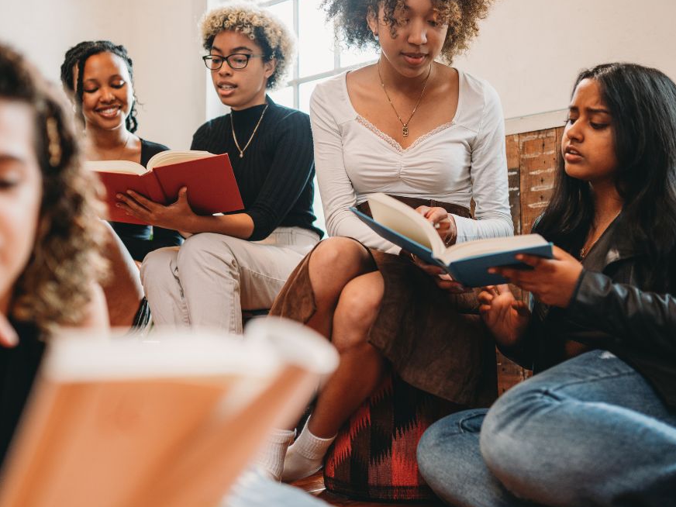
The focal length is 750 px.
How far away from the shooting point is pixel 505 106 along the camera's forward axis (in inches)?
91.8

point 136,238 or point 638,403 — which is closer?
point 638,403

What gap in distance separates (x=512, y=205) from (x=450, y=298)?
0.48m

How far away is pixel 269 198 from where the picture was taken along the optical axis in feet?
6.24

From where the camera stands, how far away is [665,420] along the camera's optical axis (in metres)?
1.15

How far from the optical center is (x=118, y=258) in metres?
1.59

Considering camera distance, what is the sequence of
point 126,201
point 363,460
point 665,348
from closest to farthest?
point 665,348
point 363,460
point 126,201

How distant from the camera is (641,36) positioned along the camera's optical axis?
2.11 m

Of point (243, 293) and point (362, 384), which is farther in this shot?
point (243, 293)

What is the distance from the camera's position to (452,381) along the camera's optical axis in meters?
1.40

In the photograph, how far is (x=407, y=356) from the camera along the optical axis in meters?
1.38

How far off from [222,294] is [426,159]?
0.54 meters

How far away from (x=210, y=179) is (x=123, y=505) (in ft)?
4.36

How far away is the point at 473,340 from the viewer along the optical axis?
145cm

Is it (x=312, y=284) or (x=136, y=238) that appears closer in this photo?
(x=312, y=284)

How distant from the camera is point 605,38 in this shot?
2.17 metres

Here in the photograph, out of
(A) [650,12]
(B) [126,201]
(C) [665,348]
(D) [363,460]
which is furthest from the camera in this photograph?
(A) [650,12]

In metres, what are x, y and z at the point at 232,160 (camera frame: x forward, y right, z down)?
(2.06, -0.29, -0.26)

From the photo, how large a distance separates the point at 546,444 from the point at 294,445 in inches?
21.4

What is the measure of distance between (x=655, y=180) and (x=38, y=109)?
1.06 metres

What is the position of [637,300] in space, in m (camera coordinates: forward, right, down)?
(1.13, 0.44, 0.07)

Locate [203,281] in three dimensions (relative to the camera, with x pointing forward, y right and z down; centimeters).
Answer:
(168, -30, 6)

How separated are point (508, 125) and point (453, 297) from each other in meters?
0.60
